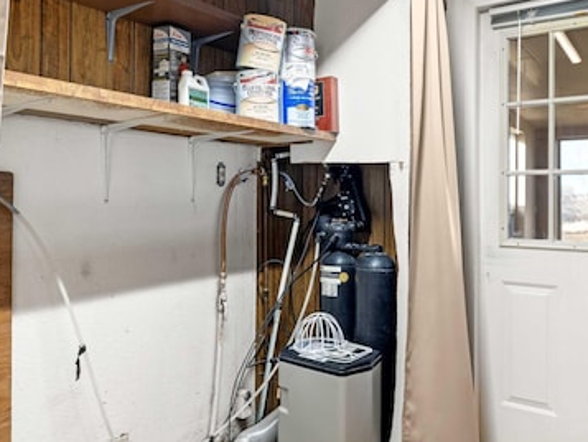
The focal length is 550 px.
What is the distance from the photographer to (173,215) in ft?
7.43

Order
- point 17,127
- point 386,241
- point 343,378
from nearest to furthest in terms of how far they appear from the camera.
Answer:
point 17,127 < point 343,378 < point 386,241

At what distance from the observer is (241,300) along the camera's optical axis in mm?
2624

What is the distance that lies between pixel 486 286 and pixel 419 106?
89 centimetres

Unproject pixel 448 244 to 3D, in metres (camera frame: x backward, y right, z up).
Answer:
(-2.10, 0.59, -0.09)

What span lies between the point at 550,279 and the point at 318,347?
3.31 ft

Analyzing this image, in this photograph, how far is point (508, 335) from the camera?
2.38 m

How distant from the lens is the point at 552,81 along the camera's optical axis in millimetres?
2254

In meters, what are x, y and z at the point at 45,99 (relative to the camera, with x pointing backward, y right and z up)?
(-1.39, -0.64, 0.31)

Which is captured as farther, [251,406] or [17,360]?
[251,406]

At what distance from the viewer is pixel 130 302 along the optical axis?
2.11 m

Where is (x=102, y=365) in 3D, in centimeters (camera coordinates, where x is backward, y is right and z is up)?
(-202, -70, -53)

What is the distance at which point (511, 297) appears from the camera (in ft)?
7.79

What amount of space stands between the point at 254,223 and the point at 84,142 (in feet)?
3.21

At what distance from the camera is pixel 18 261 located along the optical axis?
1.74 m

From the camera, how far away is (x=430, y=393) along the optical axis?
2.06 meters

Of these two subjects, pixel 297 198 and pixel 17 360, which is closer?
pixel 17 360

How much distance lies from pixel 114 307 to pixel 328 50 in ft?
4.54

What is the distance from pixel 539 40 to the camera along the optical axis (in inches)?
89.9

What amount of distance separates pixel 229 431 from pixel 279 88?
1.59 metres

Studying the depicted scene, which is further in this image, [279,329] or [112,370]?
[279,329]

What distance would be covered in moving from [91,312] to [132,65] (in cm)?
93

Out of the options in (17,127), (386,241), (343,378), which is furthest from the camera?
(386,241)
